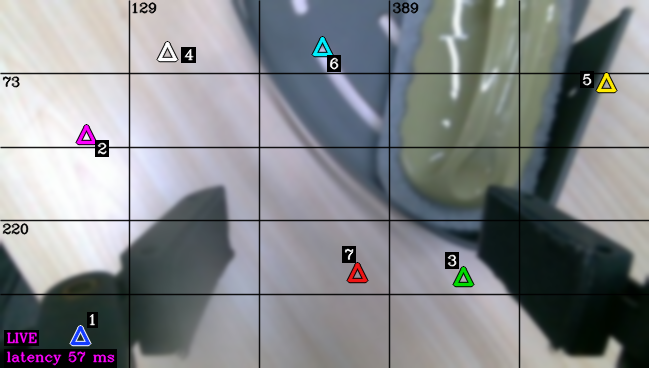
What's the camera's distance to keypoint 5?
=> approx. 0.181m
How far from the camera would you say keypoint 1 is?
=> approx. 0.051m
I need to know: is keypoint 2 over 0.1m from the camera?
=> yes
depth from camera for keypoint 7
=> approx. 0.194m
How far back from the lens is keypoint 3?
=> approx. 0.190m
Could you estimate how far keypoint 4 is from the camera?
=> approx. 0.200m
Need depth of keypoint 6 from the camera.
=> approx. 0.192m
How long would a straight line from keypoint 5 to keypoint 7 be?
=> approx. 0.173m
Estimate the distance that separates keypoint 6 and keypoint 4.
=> approx. 0.094m
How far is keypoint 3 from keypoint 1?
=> approx. 0.184m
